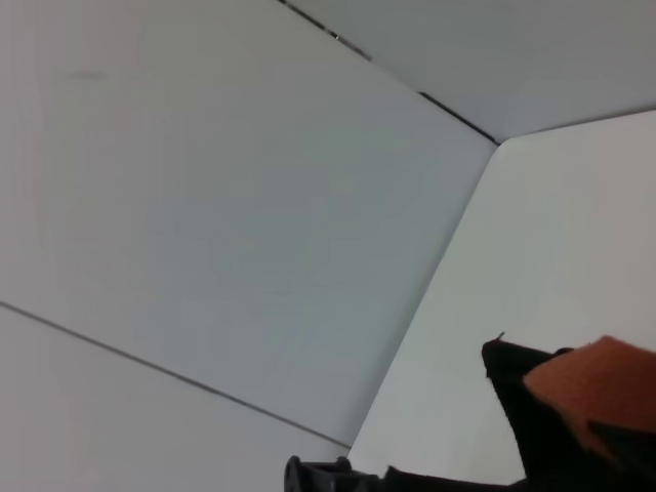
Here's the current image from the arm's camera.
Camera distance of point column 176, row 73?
63.5cm
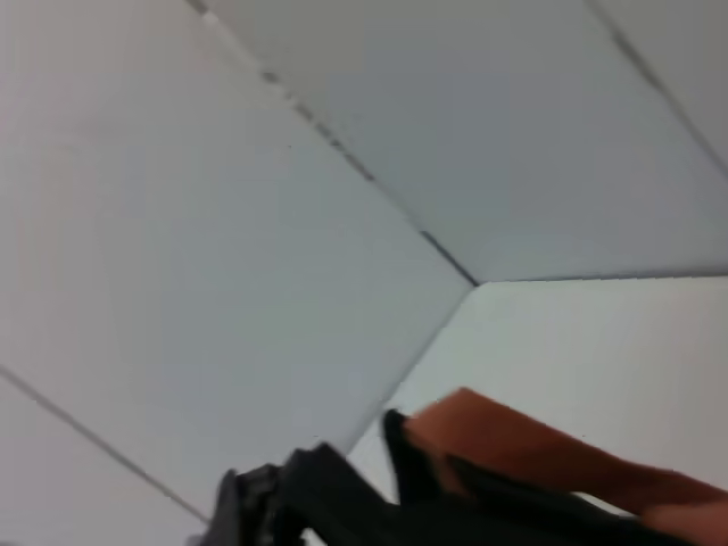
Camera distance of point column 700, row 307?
52.0cm
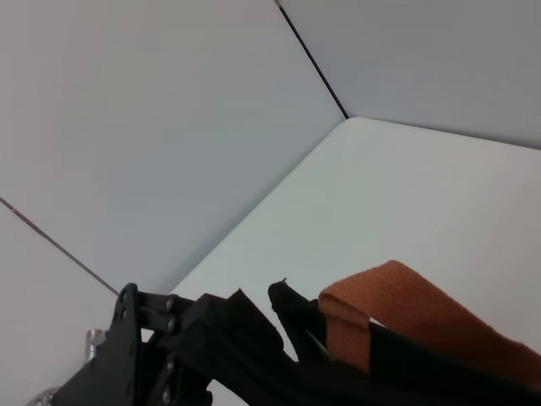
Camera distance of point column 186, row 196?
67.8cm
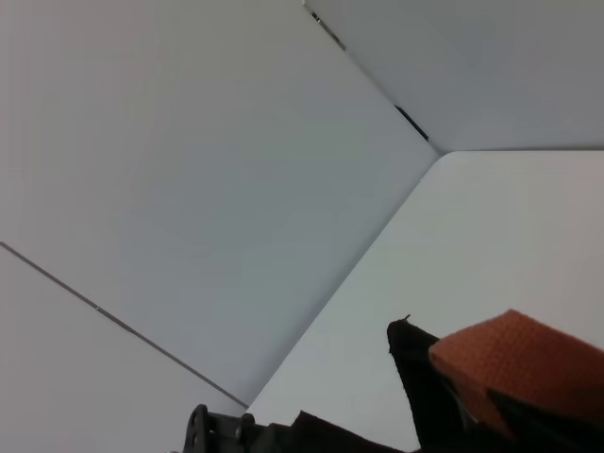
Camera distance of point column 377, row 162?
71.8cm
